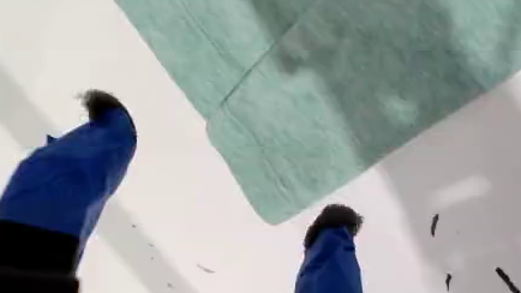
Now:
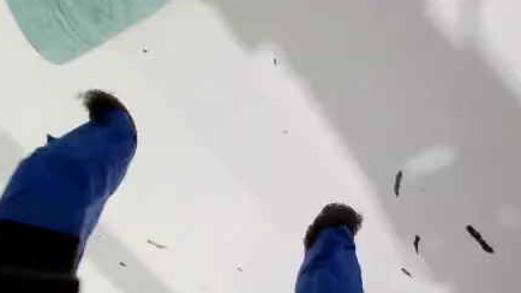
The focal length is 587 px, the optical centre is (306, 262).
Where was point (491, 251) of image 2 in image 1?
[518, 292]
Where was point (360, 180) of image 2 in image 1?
[400, 219]
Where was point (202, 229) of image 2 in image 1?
[248, 257]
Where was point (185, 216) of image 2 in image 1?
[233, 244]
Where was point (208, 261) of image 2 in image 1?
[250, 287]
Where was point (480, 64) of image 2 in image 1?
[516, 122]
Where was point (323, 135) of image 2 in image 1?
[369, 177]
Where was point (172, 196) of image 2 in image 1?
[223, 225]
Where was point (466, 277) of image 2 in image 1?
out of view
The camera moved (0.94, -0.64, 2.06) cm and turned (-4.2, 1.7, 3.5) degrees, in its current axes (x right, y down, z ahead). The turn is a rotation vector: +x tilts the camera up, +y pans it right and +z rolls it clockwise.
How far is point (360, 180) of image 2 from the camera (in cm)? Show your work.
In image 1: (400, 219)
Lens distortion: small
With the camera's turn undone = (400, 219) rotated by (4.2, -1.7, -3.5) degrees = (379, 171)
Shift in x = 379 - 360 = 19 px
Pixels from centre = 379 - 306 = 73 px
Depth = (focal length * move right - pixels from centre * move ahead) / shift = (587 * 0.94 - 73 * 2.06) / 19 = (551.78 - 150.38) / 19 = 401.4 / 19 = 21.1 cm
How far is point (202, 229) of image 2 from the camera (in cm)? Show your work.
In image 1: (248, 257)
Lens distortion: small
With the camera's turn undone = (248, 257) rotated by (4.2, -1.7, -3.5) degrees = (229, 218)
Shift in x = 229 - 202 = 27 px
Pixels from centre = 229 - 306 = -77 px
Depth = (focal length * move right - pixels from centre * move ahead) / shift = (587 * 0.94 - (-77) * 2.06) / 27 = (551.78 - (-158.62)) / 27 = 710.4 / 27 = 26.3 cm
